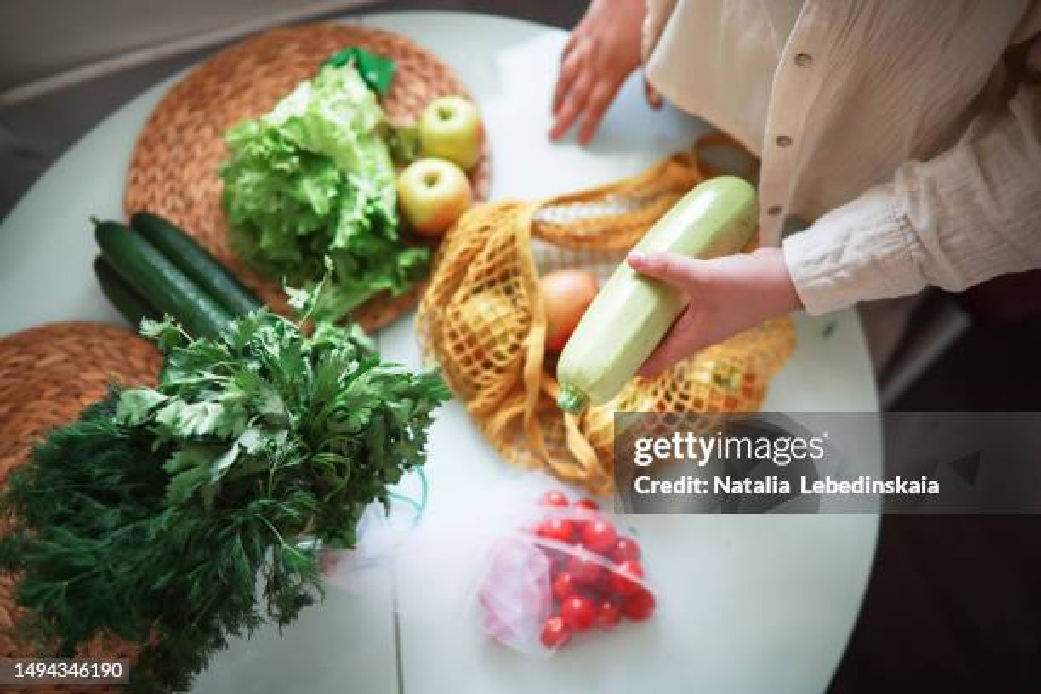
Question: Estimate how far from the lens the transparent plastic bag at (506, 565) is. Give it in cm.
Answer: Around 104.6 cm.

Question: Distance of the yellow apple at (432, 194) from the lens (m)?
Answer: Around 1.143 m.

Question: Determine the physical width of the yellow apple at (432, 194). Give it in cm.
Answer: Around 7.4 cm.

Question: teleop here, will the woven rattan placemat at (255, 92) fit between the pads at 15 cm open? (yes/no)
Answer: No.

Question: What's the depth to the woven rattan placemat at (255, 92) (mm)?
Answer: Around 1231 mm.

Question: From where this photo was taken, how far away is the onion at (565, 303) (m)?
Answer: Around 1.107 m.

